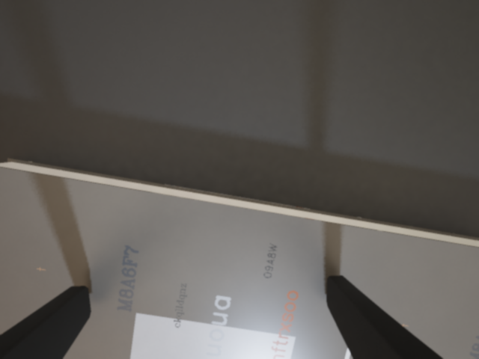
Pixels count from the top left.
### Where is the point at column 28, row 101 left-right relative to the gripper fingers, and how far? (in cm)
Just about 8.3 centimeters to the left.

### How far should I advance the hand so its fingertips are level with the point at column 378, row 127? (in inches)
0.8 inches in the pointing direction.

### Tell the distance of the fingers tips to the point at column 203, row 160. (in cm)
roughly 5.9 centimeters

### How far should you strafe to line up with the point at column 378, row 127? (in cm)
7.8 centimeters to the right or so.

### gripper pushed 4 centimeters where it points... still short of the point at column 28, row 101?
No.

